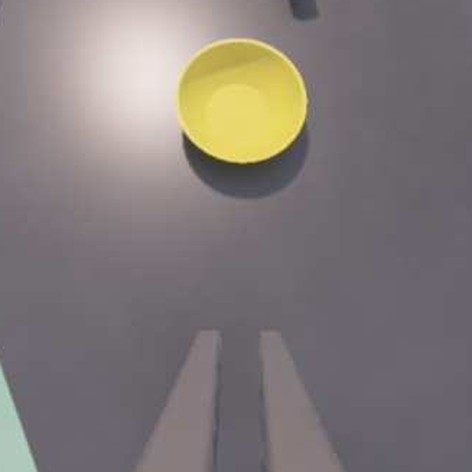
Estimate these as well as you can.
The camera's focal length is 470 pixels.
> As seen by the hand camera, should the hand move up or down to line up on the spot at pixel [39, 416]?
down
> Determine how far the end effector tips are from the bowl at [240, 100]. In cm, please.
32.3 cm
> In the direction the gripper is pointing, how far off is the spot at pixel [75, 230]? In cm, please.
24.0 cm
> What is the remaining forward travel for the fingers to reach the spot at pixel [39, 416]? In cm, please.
14.8 cm
